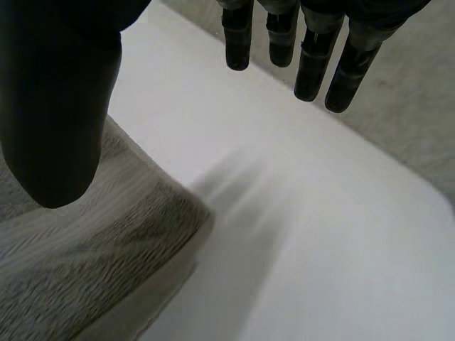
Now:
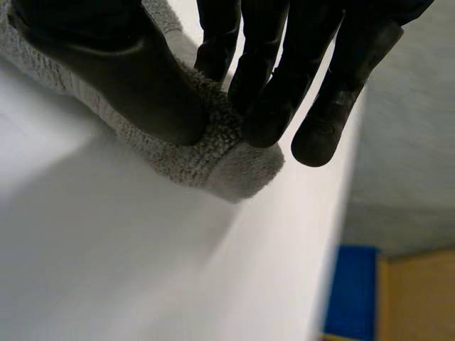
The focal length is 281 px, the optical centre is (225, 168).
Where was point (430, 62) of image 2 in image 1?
out of view
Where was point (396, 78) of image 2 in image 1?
out of view
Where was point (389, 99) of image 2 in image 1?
out of view
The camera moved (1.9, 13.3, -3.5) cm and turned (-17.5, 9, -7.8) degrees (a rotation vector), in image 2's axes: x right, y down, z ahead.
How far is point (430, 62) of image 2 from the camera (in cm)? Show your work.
In image 1: out of view, so can't triangulate
Depth ≈ 57.8 cm
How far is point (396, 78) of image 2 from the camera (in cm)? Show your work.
In image 1: out of view, so can't triangulate
Depth ≈ 62.3 cm
